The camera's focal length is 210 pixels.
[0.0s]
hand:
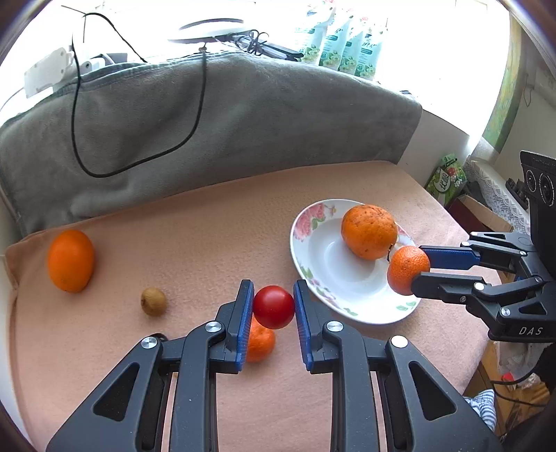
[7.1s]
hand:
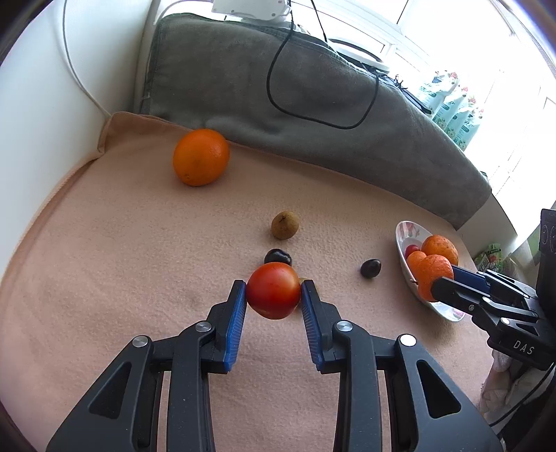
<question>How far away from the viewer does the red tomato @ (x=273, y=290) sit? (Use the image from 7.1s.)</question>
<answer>107 millimeters</answer>
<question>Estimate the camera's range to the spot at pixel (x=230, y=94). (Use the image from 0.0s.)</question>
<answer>211 millimeters</answer>
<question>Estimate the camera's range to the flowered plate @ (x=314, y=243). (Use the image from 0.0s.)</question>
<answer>251 millimeters</answer>
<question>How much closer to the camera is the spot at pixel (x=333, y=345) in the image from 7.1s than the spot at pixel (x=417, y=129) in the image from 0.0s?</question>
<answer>357 millimeters</answer>
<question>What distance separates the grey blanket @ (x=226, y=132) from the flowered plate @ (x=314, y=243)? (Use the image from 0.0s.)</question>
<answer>171 millimeters</answer>
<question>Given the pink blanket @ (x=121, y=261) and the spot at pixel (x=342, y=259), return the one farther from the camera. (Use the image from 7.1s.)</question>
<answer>the spot at pixel (x=342, y=259)</answer>
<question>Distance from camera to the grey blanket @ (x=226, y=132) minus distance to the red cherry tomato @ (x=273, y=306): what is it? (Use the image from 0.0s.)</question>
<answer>125 millimeters</answer>
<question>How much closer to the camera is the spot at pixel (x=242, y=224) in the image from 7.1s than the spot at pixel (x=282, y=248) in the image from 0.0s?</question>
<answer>38 millimeters</answer>
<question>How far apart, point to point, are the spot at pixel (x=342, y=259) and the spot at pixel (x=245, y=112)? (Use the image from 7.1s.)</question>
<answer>240 millimeters</answer>
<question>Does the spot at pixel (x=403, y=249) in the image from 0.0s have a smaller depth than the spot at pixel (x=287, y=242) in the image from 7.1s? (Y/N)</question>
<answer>Y</answer>
